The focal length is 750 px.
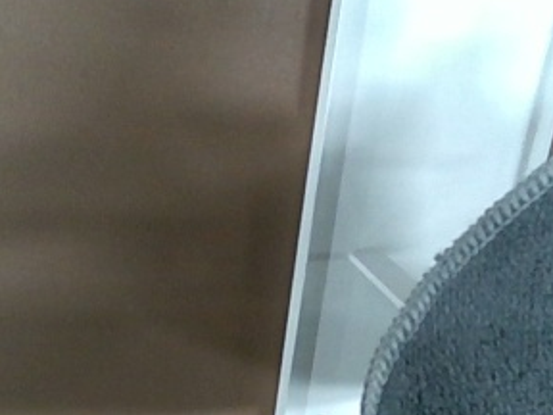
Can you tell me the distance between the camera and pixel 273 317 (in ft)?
1.020

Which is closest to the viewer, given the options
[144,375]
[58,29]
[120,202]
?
[58,29]

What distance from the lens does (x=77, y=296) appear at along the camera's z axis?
0.280 metres

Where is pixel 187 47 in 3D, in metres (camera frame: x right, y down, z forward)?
(-0.030, -0.054, 0.260)

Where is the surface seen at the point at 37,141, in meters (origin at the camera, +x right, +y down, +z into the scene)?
(-0.079, -0.021, 0.256)

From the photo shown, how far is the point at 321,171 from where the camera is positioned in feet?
0.953

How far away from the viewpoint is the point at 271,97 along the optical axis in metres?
0.276

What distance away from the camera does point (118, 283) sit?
28.3cm

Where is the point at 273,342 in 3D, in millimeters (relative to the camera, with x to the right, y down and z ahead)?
(-1, 58, 315)

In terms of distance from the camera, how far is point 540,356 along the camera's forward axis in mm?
184

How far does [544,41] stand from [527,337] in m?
0.161

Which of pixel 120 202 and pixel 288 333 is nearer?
pixel 120 202

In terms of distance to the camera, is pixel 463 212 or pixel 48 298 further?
pixel 463 212

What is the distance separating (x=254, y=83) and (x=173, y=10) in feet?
0.123

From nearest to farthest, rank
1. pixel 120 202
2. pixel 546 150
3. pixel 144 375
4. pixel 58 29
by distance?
1. pixel 58 29
2. pixel 120 202
3. pixel 144 375
4. pixel 546 150

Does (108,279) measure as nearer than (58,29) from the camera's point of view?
No

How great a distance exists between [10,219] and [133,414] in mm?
96

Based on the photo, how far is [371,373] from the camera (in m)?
0.192

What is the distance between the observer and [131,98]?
26.1cm

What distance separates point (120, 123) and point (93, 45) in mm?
27

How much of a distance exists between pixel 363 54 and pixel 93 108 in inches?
3.87

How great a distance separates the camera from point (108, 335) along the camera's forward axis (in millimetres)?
290

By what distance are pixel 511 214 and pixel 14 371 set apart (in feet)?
0.646
